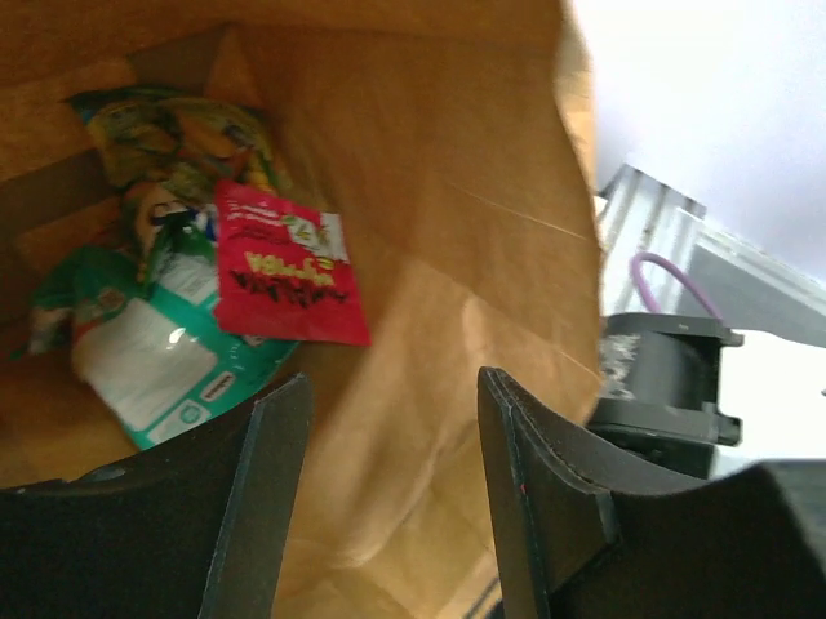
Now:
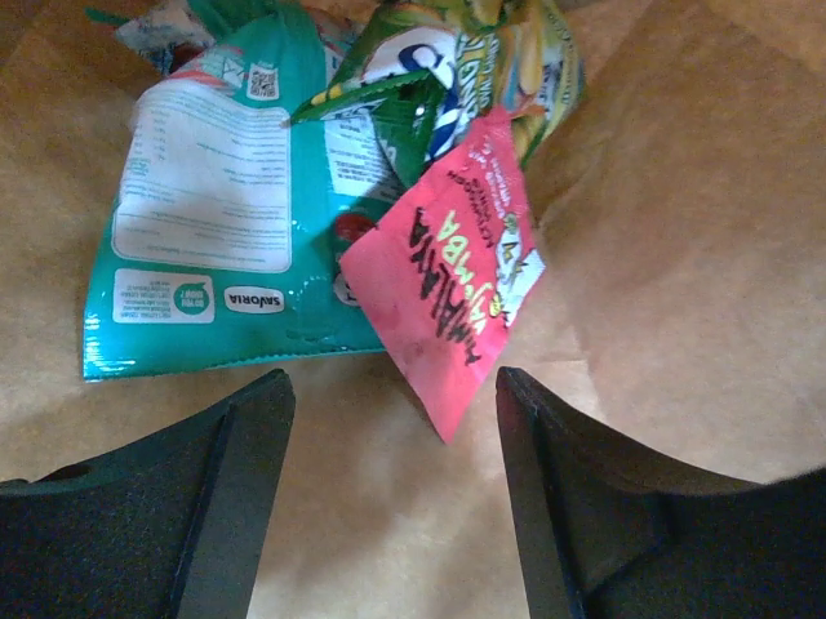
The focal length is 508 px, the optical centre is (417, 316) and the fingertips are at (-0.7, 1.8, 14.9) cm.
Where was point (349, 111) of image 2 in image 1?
[163, 263]
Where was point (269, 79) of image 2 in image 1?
[111, 294]
